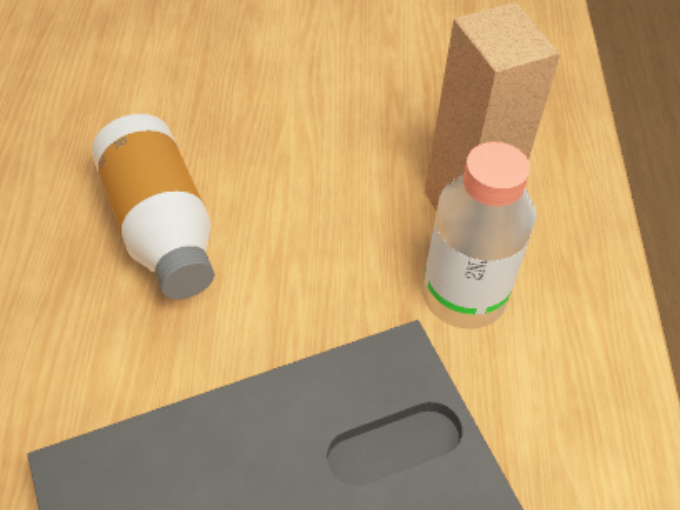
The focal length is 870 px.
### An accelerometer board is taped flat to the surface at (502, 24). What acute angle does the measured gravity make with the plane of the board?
90 deg

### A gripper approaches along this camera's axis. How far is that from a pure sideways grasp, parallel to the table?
53 deg

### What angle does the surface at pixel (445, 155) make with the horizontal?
90 deg

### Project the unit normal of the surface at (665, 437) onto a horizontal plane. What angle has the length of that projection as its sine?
0 deg

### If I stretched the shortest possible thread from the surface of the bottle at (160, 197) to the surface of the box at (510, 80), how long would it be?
13.6 cm

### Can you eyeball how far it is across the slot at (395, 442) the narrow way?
2.9 cm

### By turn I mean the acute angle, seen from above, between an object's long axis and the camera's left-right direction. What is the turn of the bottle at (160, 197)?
66 deg

